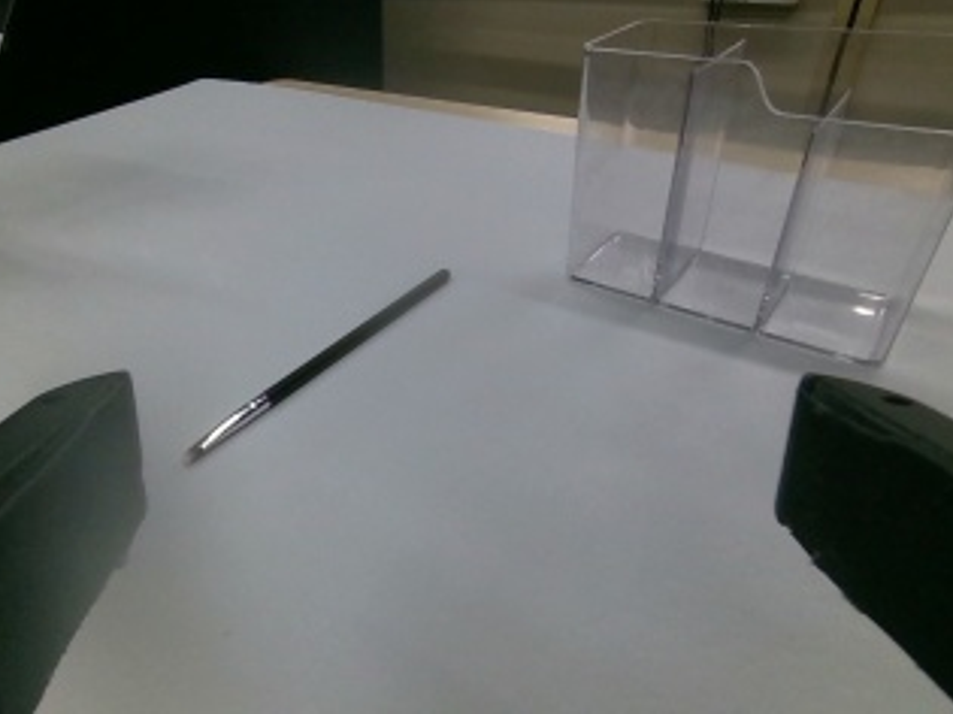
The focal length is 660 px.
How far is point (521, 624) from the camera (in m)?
0.169
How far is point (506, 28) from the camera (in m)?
1.554
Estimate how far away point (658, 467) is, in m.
0.208
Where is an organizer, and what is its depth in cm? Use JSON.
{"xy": [779, 143], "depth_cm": 22.1}
